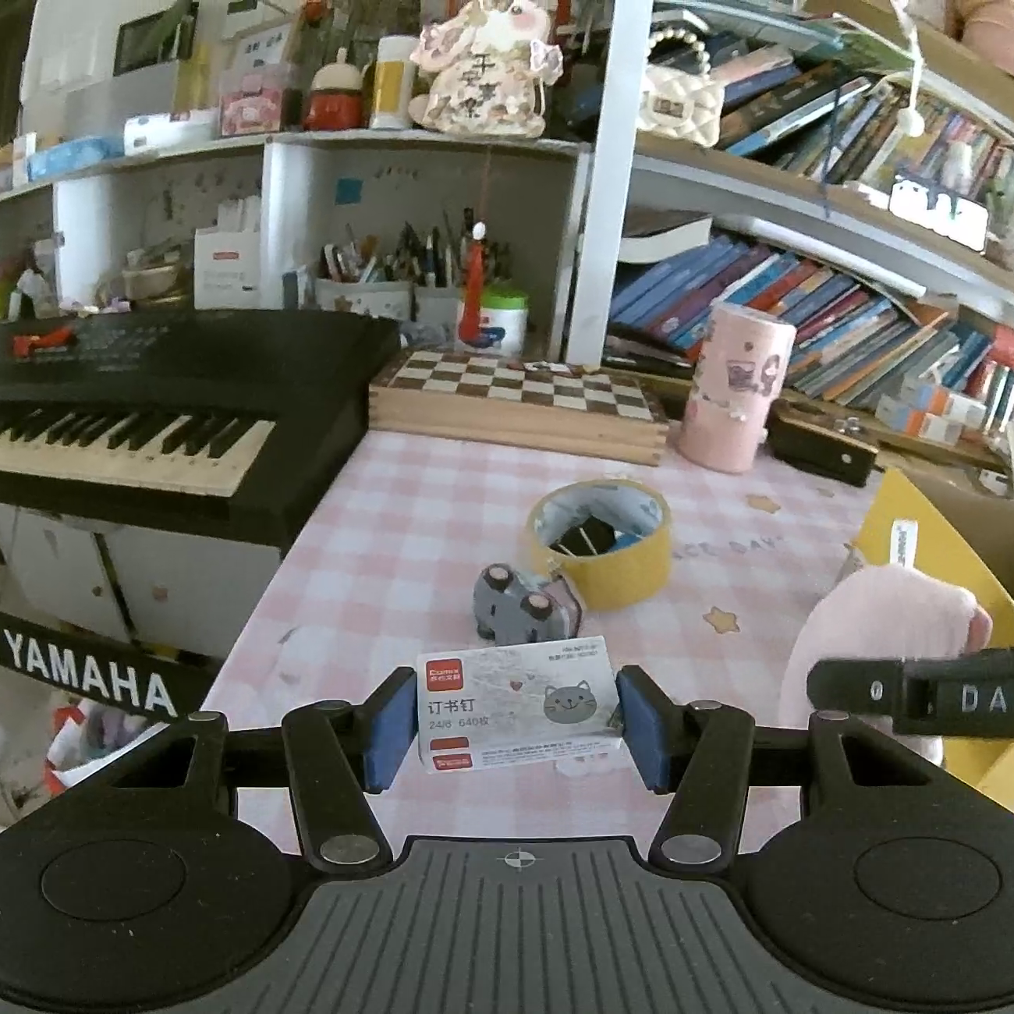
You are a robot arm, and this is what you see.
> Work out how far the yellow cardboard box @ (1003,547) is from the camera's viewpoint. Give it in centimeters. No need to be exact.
38 cm
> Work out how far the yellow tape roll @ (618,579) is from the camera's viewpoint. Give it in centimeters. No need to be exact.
34 cm
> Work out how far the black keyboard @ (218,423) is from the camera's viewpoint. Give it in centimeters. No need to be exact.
49 cm
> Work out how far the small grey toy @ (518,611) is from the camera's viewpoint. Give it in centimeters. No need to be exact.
31 cm
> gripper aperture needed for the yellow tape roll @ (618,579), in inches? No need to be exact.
3 in
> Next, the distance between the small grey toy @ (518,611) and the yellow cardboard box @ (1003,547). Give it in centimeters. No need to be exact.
42 cm
